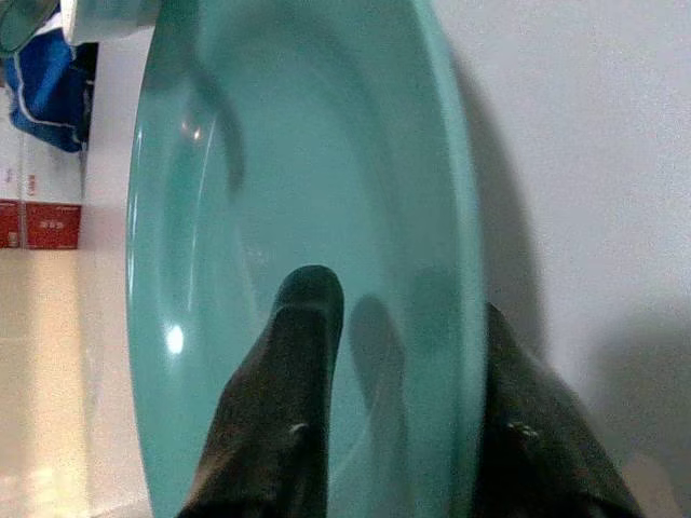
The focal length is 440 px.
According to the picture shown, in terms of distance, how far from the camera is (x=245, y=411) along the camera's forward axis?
62 mm

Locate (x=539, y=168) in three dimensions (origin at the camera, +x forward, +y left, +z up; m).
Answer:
(0.090, -0.040, 0.017)

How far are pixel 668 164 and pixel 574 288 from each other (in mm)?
26

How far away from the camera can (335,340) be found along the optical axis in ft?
0.26

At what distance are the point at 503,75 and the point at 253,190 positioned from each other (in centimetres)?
10.5

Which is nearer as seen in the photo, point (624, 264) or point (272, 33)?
point (624, 264)

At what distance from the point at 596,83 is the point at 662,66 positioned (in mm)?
10

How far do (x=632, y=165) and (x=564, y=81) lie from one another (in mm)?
21

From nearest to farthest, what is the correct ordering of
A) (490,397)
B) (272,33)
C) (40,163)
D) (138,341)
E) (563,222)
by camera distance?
(490,397), (563,222), (272,33), (138,341), (40,163)

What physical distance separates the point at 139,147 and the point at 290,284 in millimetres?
153

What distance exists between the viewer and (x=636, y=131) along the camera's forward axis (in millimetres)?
77

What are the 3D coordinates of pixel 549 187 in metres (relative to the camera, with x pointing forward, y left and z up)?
(0.088, -0.041, 0.013)

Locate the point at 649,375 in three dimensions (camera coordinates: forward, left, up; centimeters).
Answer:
(7.5, -5.2, -2.1)

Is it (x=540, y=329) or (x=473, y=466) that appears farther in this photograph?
(x=540, y=329)

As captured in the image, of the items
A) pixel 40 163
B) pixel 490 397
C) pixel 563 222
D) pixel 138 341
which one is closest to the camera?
pixel 490 397

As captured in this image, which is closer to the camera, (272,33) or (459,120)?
(459,120)

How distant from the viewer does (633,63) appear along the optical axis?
0.254 ft

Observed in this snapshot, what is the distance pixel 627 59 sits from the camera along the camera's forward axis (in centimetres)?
7.8

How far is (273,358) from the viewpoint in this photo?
6.9 centimetres

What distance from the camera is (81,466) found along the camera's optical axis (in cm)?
76.3

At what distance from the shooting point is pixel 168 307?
0.22m

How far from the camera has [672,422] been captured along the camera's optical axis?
2.82 inches
